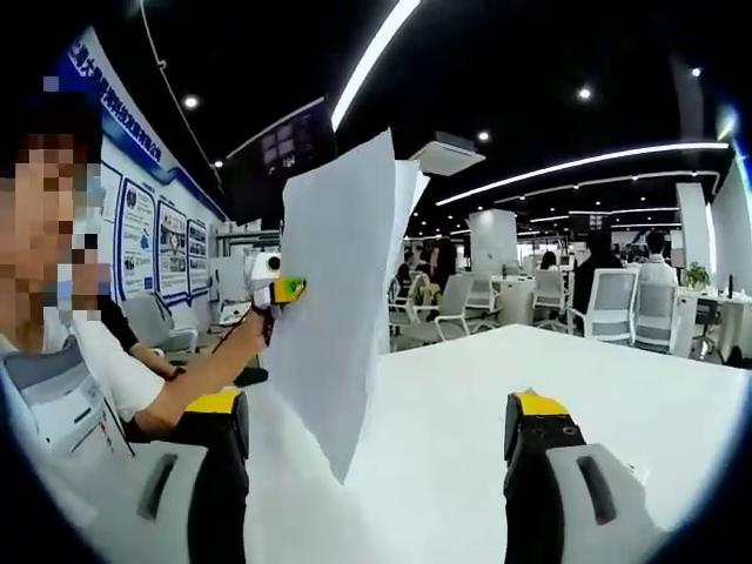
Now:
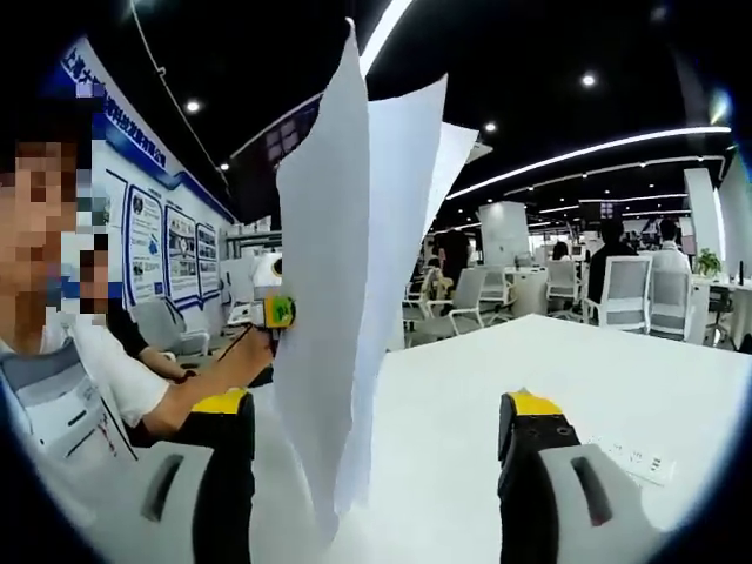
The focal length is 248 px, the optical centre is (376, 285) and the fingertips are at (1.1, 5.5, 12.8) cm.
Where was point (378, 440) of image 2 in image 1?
[370, 438]
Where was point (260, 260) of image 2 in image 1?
[253, 258]
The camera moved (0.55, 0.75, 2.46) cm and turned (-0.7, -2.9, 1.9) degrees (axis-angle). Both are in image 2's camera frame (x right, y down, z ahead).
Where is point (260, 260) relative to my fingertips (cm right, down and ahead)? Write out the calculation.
In image 1: (253, 258)
Lens distortion: small
Without the rotation = (253, 258) rotated by (0.7, 2.9, -1.9) degrees = (267, 259)
Shift in x = 267 - 260 = 7 px, too small to triangulate
Estimated depth: about 29.4 cm
Right of the camera: about -15.0 cm
Down from the camera: about -3.3 cm
From the fingertips = (right, down, depth) - fingertips = (-15.0, -3.3, 29.4) - (1.1, 5.5, 12.8) = (-16.1, -8.8, 16.6) cm
Between the fingers? no
